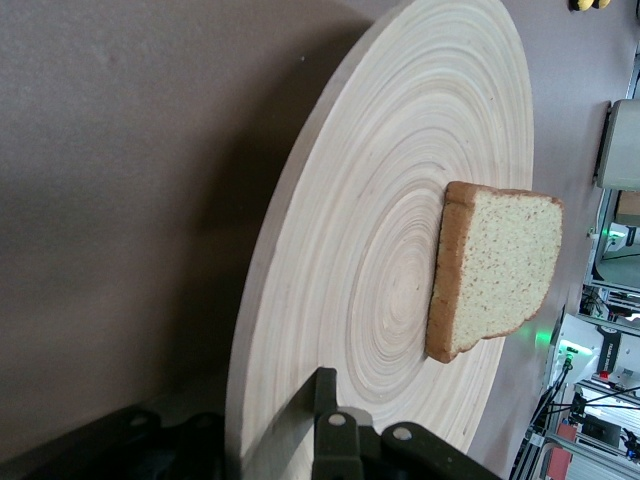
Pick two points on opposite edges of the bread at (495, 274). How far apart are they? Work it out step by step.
Physical size ≈ 10.7 cm
Opposite edges: (486, 339), (507, 189)
Size in the image = √((507 - 486)² + (339 - 189)²) = 151 px
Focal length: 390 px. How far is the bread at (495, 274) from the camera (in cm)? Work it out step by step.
Distance from the camera = focal length × physical size / size in the image = 390 × 10.7 / 151 = 27.6 cm
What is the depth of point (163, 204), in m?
0.12
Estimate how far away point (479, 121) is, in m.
0.23
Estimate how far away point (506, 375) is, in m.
0.63
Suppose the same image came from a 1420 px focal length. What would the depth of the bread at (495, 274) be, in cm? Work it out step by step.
Distance from the camera = focal length × physical size / size in the image = 1420 × 10.7 / 151 = 100.6 cm
